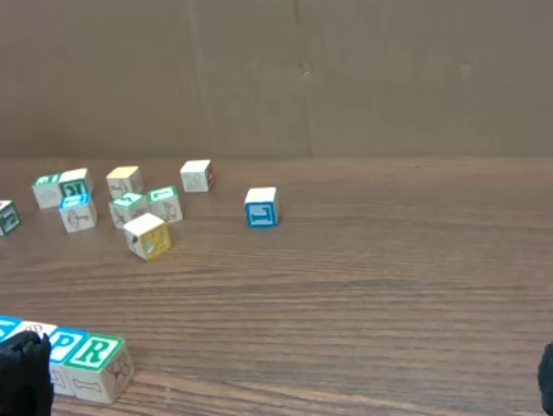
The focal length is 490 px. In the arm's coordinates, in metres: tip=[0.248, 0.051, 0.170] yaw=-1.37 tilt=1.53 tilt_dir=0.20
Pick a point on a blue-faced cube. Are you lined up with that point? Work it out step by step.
Blue-faced cube: pixel (262, 207)
Going straight down, the gripper lands: below the image
Error right in the image ~ -0.065 m
Error up in the image ~ 0.356 m
Image right, in the arm's axes = (cos(yaw), sin(yaw)) = (cos(-1.37), sin(-1.37)) = (0.199, -0.980)
Image up, in the arm's axes = (-sin(yaw), cos(yaw)) = (0.980, 0.199)
Move = error right * image right + error up * image up = -0.065 * (0.199, -0.980) + 0.356 * (0.980, 0.199) = (0.336, 0.135) m
Goal = tip + move = (0.248, 0.051) + (0.336, 0.135) = (0.584, 0.186) m
Length of the move = sqrt(0.336**2 + 0.135**2) = 0.362 m
Lined up (within 0.02 m)? 0.362 >= 0.02, so no
